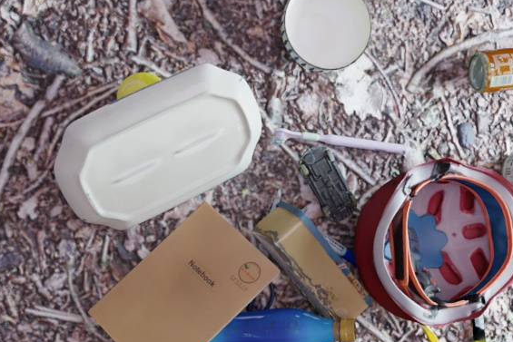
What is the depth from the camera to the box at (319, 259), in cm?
106.3
